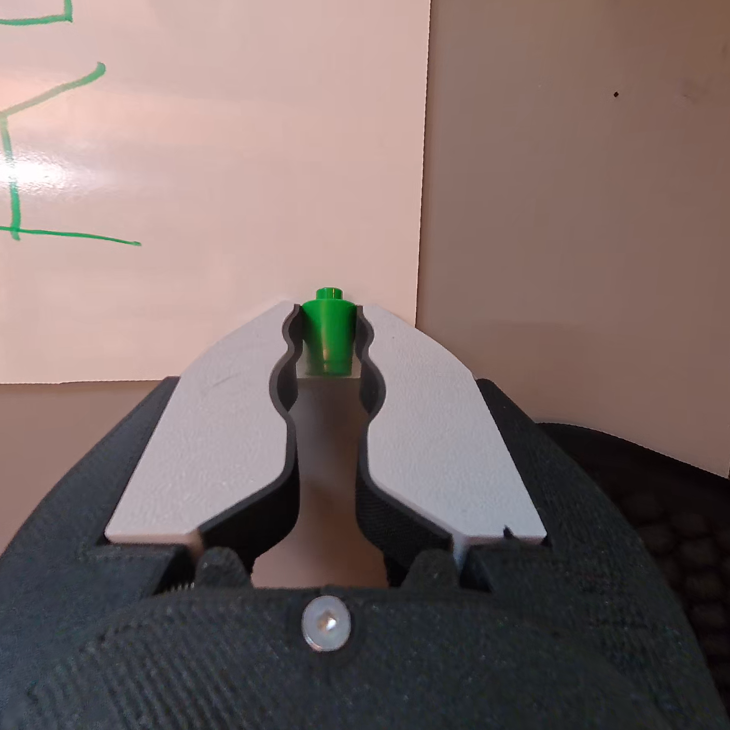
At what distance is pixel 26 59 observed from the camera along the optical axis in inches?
4.41

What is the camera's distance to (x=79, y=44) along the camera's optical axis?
0.375ft

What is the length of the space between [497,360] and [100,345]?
0.144 meters

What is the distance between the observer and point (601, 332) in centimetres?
17.4

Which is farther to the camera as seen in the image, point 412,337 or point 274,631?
point 412,337

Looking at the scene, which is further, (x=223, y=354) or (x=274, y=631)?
(x=223, y=354)

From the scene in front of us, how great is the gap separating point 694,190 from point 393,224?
12.0 centimetres

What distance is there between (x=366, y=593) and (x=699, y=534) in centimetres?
18.1

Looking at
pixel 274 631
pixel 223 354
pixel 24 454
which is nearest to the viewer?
pixel 274 631

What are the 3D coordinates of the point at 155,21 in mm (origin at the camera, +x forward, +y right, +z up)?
(117, -65, 107)

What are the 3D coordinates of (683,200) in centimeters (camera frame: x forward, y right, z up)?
(16.9, 12.1, 6.4)

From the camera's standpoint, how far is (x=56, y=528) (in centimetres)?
6.2

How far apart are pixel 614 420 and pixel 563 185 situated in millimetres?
97

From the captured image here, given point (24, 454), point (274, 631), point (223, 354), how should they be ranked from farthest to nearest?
point (24, 454) > point (223, 354) > point (274, 631)

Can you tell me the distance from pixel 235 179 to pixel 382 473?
11.0 cm

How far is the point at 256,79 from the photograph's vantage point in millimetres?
127

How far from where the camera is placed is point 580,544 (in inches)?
2.66

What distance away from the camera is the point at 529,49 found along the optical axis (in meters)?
0.144

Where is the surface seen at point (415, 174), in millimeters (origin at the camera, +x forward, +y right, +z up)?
(145, 17, 68)

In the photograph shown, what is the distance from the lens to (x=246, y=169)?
0.435 feet

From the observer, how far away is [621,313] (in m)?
0.174

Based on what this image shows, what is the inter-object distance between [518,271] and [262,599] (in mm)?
144
